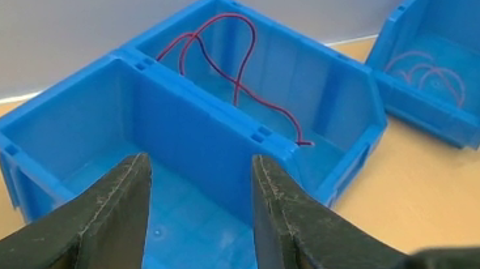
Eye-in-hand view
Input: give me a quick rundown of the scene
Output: Two blue plastic bins sit joined side by side on a light tan surface, with the near one empty and a red cord-like strand in the far one. Another blue bin at the right holds a looped, pinkish-red strand. Two dark gripper fingers reach in from the bottom, and there's a pale wall behind.
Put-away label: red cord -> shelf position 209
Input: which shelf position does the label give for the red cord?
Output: The label gives shelf position 209.
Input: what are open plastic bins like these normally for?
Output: They're normally used for storing and sorting small parts or other items.
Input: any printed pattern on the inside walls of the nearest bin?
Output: No, they look plain, with no printed pattern.
Input: Which way, and how far, should the hand shift sideways to be centered on the double bin located at (126, 67) in cm? A rough figure will do. Answer in JSON. Use signs: + is right.
Output: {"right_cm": -8}
Input: What's the approach distance from the fingertips to the double bin located at (126, 67) in cm? A rough figure will do. Answer in JSON.
Output: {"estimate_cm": 26}
